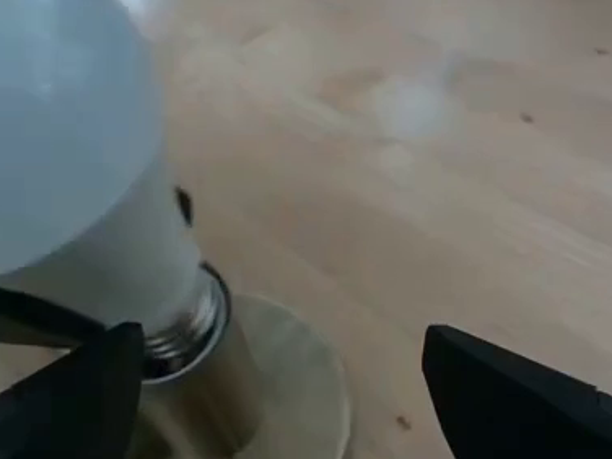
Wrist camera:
Question: From the camera, how far is the spot at column 563, row 261 (cm)?
Answer: 22.7 cm.

Question: Guess how far the socket @ column 233, row 402 is from the lens. Measure in cm.
Answer: 15.2 cm.

Question: The spot at column 487, row 43 is how far from the camera (cm)?
Answer: 33.4 cm.

Question: In this photo, does the spot at column 321, row 111 lie less than 18 cm from the point the shot was taken from? (Y/N)
Answer: N.

Question: How far does the camera sit from the spot at column 91, row 96 (cm)?
Answer: 8.3 cm.

Question: Camera distance of the spot at column 241, row 407 (cm)?
Answer: 15.7 cm.

Question: Camera-to-spot at column 513, row 210 range (cm)?
Answer: 24.7 cm.

